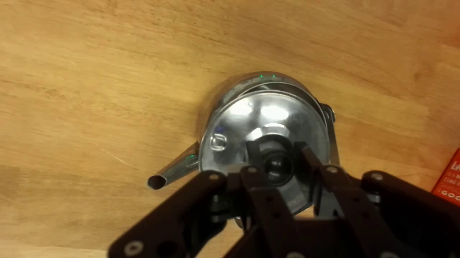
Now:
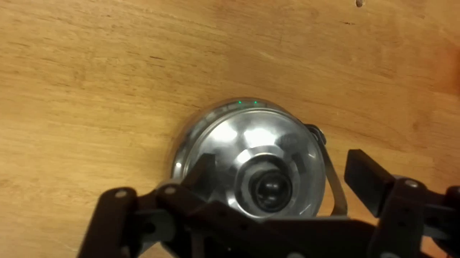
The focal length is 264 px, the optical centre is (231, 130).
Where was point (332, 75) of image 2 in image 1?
[342, 19]
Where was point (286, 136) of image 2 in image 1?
moved
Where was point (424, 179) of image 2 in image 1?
[417, 127]
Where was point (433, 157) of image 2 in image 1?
[429, 107]
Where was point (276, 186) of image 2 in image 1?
moved
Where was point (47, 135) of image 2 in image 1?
[86, 54]
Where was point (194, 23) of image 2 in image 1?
out of view
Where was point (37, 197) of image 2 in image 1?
[78, 107]
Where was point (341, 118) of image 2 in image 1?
[345, 62]
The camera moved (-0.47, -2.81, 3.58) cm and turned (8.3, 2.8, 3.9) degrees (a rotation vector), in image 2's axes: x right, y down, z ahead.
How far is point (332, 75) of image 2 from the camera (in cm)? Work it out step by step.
In image 1: (342, 19)
Lens distortion: small
Without the rotation = (342, 19) rotated by (-8.3, -2.8, -3.9) degrees = (316, 57)
Shift in y = 57 - 75 = -18 px
Pixels from centre = 57 - 130 = -73 px
Depth = (focal length * move down - pixels from centre * move ahead) / shift = (264 * (-2.81) - (-73) * 3.58) / (-18) = (-741.84 - (-261.34)) / (-18) = -480.5 / (-18) = 26.7 cm
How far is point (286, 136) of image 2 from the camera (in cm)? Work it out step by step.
In image 1: it moved, so can't triangulate
Depth by eye ~ 17.5 cm
